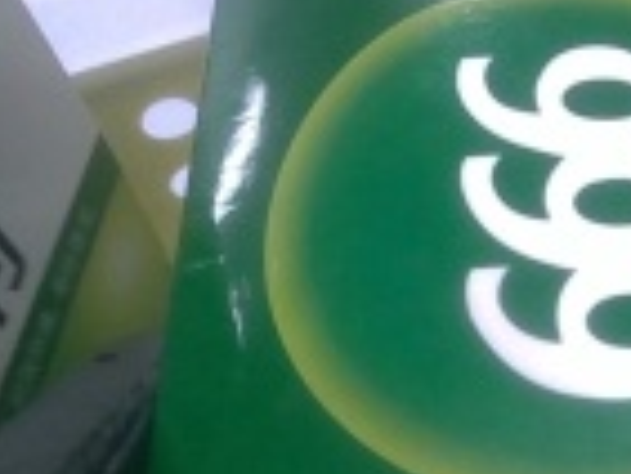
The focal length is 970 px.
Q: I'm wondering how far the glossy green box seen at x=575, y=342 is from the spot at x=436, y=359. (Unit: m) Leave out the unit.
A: 0.010
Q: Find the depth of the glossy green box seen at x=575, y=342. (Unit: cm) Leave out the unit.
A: 6.9
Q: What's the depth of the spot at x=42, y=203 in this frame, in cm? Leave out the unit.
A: 11.9
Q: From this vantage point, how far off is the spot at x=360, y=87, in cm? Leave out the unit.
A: 8.7
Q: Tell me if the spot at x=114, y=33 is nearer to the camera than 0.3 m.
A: yes
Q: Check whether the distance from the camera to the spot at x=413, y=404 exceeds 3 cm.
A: yes
